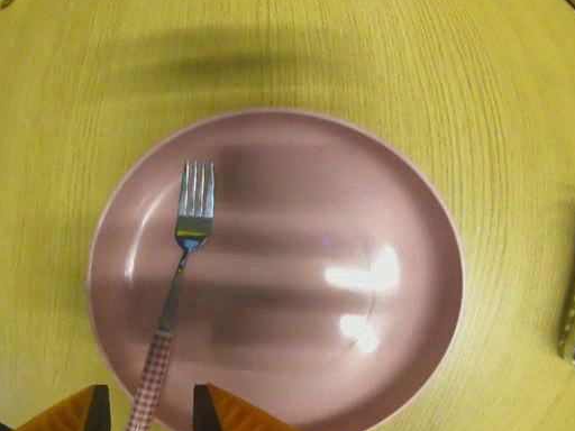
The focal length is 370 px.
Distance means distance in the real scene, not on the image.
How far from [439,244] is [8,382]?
351mm

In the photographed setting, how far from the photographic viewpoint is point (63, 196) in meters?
0.23

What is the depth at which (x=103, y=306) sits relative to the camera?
0.638 feet

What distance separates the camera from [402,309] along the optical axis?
197 mm

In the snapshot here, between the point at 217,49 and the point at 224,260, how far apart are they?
6.49 inches

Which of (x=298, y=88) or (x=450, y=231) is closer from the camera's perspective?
(x=450, y=231)

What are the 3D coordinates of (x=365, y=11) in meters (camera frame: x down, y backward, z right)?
(-0.166, -0.226, 0.074)

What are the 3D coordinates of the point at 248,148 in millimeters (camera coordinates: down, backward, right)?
(-44, -212, -21)

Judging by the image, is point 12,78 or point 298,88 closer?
point 298,88

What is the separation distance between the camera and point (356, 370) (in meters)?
0.19

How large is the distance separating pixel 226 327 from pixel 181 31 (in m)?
0.24

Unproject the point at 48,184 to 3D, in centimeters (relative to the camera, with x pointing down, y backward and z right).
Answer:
(-3.1, -23.3, -17.5)

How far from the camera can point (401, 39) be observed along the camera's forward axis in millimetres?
222

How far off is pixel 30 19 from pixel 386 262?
0.40 metres

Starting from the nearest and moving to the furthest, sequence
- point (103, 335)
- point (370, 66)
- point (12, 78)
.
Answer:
point (103, 335)
point (370, 66)
point (12, 78)

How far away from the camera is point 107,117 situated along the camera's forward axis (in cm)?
23.4

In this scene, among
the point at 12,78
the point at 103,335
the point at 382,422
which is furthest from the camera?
the point at 12,78

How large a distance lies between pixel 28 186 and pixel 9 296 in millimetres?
108

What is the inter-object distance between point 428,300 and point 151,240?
168mm

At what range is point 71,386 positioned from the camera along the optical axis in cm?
21.7

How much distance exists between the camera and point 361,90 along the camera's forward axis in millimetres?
221

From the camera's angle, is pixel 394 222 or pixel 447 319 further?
pixel 394 222

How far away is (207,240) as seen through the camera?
21.3 cm
